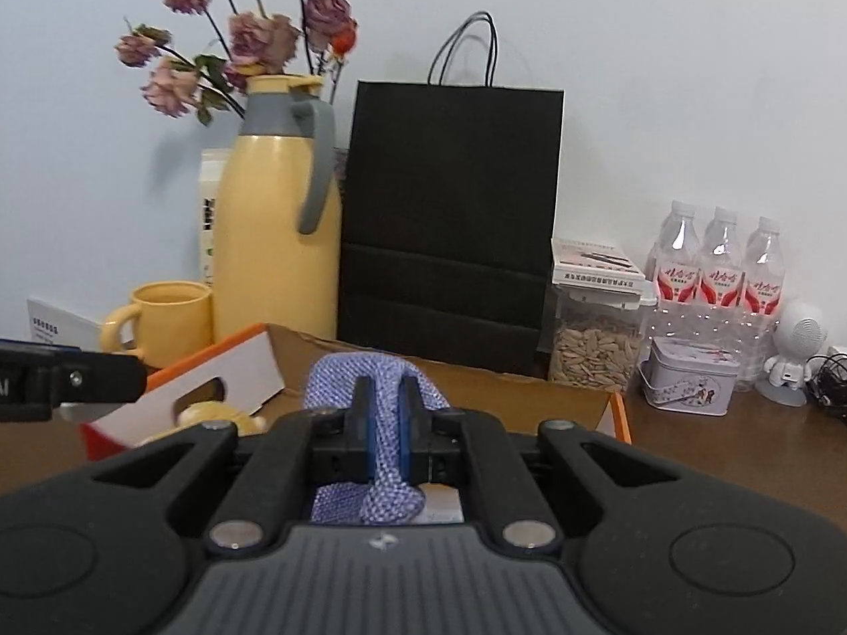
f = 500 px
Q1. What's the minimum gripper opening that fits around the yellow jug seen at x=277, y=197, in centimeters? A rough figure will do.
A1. 13 centimeters

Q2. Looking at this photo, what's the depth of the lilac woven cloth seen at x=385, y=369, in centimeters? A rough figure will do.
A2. 15 centimeters

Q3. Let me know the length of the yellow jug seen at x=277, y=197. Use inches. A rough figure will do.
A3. 10 inches

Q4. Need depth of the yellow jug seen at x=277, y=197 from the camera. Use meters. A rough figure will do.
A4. 0.47 meters

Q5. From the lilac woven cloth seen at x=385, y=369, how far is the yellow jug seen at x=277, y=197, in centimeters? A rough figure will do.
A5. 35 centimeters

